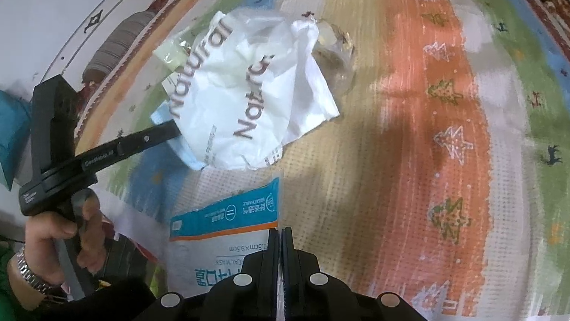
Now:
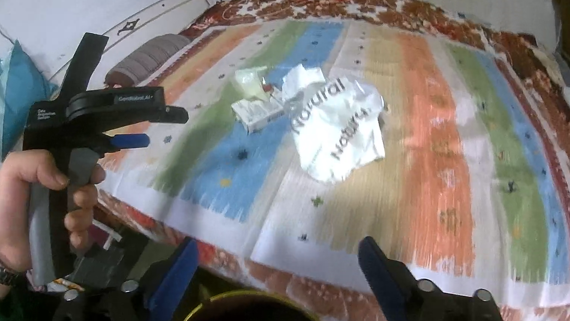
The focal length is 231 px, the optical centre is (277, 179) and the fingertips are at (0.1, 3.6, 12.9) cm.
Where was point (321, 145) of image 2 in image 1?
[214, 126]
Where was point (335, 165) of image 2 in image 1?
[247, 147]
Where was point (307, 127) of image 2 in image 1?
[189, 105]
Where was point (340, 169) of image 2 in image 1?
[258, 151]
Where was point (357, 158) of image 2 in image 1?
[282, 129]
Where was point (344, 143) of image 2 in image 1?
[255, 114]
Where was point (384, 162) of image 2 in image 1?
[344, 123]
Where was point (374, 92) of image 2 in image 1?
[281, 26]
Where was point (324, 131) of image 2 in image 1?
[219, 102]
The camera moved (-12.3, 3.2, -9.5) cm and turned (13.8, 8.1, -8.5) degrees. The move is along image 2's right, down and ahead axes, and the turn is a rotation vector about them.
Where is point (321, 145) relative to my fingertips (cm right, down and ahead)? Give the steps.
Match in image 1: (214, 126)
Lens distortion: small
Without the rotation = (214, 126) rotated by (-13.8, -8.1, 8.5) degrees = (185, 170)
Parallax in x = 185 - 321 = -136 px
Pixels from centre = 185 - 277 = -92 px
Depth = (focal length * move right - pixels from centre * move ahead) / parallax = (231 * (-12.3) - (-92) * (-9.5)) / (-136) = (-2841.3 - 874) / (-136) = -3715.3 / (-136) = 27.3 cm
Right of the camera = (x - centre x) * depth / focal length = (321 - 277) * 27.3 / 231 = 5.2 cm
Down from the camera = (y - centre y) * depth / focal length = (145 - 179) * 27.3 / 231 = -4.0 cm
Offset = (right, down, depth) - fingertips = (5.2, -4.0, 27.3) - (0.1, 3.6, 12.9) = (5.1, -7.6, 14.4) cm
Between the fingers? no
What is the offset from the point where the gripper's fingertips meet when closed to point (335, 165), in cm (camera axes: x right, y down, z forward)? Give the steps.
Match in image 1: (247, 147)
Lens distortion: small
Without the rotation = (247, 147) rotated by (-13.8, -8.1, 8.5) degrees = (214, 196)
Parallax in x = 214 - 335 = -121 px
Pixels from centre = 214 - 277 = -63 px
Depth = (focal length * move right - pixels from centre * move ahead) / parallax = (231 * (-12.3) - (-63) * (-9.5)) / (-121) = (-2841.3 - 598.5) / (-121) = -3439.8 / (-121) = 28.4 cm
Right of the camera: about 7.3 cm
Down from the camera: about -1.8 cm
Offset = (right, down, depth) - fingertips = (7.3, -1.8, 28.4) - (0.1, 3.6, 12.9) = (7.2, -5.4, 15.5) cm
Between the fingers? no
